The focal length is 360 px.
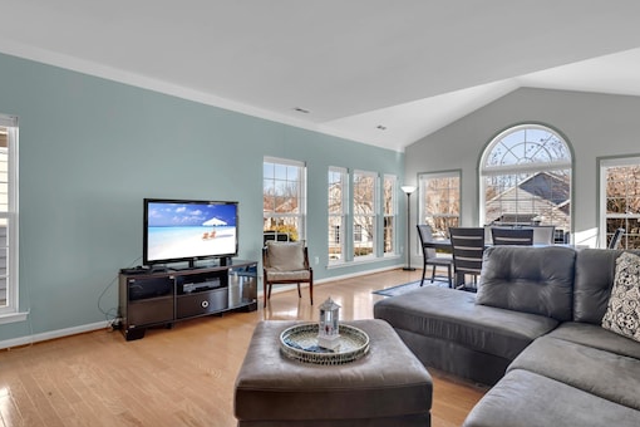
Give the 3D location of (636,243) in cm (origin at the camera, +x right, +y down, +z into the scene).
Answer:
(469, 43, 529)

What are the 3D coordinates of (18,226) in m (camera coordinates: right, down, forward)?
(-2.59, 0.11, 3.13)

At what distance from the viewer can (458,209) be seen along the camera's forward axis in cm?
695

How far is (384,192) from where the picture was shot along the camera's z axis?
720 cm

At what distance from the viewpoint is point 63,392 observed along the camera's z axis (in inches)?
92.3

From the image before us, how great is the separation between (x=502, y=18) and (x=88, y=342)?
428 centimetres

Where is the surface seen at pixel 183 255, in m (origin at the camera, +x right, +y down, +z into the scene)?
(-1.44, 0.45, 3.85)

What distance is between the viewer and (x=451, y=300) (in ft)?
9.15

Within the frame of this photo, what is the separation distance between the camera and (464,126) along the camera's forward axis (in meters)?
6.84

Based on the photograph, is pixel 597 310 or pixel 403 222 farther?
pixel 403 222

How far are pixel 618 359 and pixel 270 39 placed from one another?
306 centimetres

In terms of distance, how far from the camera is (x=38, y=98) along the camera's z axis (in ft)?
10.6

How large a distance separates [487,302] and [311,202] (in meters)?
3.42

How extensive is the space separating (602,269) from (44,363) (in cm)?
407

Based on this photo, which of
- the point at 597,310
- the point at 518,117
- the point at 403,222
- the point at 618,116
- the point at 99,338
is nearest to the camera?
the point at 597,310

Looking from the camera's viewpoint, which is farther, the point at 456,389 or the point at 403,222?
the point at 403,222

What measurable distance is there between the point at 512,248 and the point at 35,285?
13.3 feet

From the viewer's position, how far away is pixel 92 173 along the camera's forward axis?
11.6ft

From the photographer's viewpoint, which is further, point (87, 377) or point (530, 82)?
point (530, 82)

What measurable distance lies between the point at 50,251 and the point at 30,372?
42.8 inches

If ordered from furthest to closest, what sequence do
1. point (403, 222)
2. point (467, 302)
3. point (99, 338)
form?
point (403, 222)
point (99, 338)
point (467, 302)

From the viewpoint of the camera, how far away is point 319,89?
4061 mm

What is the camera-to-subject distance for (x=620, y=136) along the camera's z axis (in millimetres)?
5241
